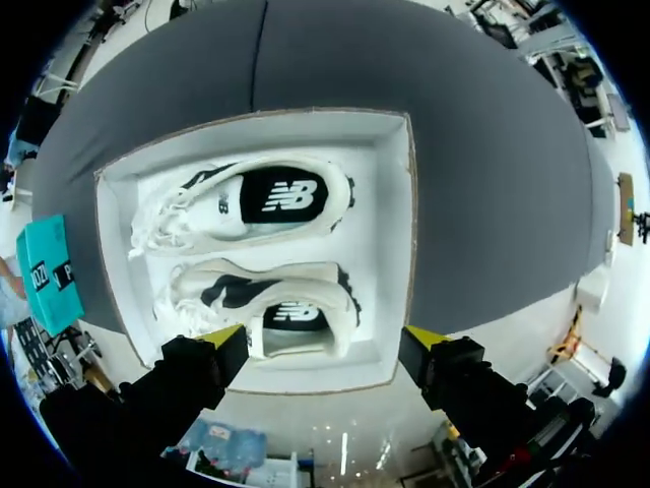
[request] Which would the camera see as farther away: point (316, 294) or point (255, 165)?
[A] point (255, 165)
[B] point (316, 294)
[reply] [B] point (316, 294)
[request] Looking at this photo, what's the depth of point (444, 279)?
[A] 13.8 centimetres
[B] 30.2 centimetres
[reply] [B] 30.2 centimetres
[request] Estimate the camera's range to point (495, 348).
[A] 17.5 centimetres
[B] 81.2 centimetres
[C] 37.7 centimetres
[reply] [C] 37.7 centimetres
